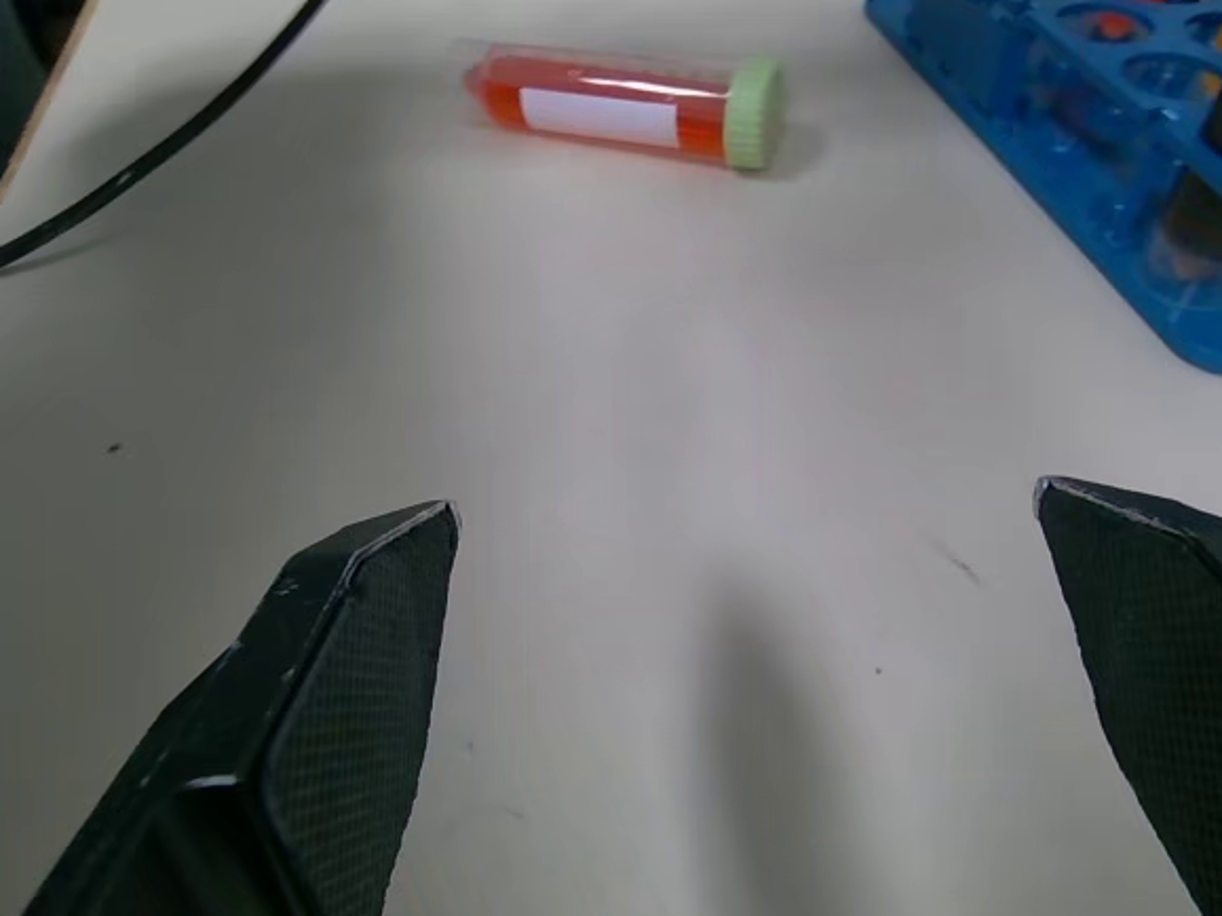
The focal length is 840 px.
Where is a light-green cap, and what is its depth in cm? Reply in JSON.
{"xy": [752, 125], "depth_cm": 24.8}
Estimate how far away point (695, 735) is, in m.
0.147
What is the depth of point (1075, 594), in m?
0.094
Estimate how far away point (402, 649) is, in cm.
8.1
